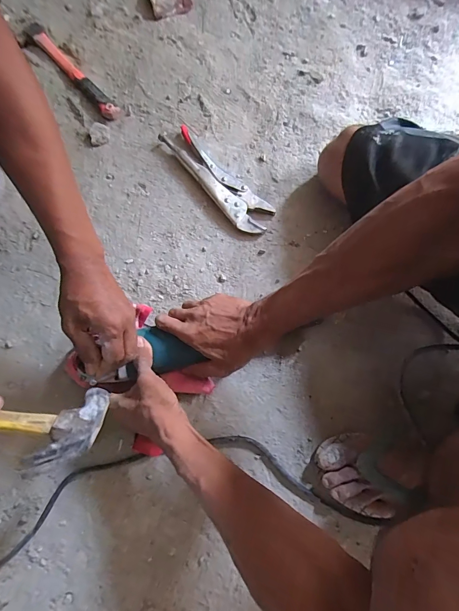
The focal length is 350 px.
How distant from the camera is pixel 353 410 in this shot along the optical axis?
0.472 m

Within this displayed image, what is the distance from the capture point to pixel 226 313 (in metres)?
0.425

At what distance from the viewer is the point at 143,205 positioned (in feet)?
1.854

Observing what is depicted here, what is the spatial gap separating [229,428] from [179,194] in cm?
36.5

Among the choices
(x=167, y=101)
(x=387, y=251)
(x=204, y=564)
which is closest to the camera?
(x=387, y=251)

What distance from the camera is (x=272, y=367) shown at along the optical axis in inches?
19.42

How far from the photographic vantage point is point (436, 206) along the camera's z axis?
258mm

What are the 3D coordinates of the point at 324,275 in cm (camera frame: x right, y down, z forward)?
(8.9, -2.8, 33.2)

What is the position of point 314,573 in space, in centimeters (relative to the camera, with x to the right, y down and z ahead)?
(6.7, 21.3, 28.1)

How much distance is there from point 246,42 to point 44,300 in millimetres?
580

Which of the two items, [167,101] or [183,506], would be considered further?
[167,101]

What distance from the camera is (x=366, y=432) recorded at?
46.2 centimetres

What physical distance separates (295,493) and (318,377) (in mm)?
150

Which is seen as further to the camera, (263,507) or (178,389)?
(178,389)

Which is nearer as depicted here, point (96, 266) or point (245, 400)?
point (96, 266)

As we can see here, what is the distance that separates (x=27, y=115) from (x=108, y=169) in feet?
0.896

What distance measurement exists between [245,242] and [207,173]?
0.416 ft

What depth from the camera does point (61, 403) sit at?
483 millimetres

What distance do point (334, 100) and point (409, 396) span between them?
0.499m

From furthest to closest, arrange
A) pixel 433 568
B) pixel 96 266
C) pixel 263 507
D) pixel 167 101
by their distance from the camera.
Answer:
pixel 167 101 > pixel 96 266 > pixel 263 507 > pixel 433 568

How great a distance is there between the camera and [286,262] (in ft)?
1.755

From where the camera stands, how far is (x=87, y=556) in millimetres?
443

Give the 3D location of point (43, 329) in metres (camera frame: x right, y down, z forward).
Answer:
(-0.272, 0.035, 0.517)
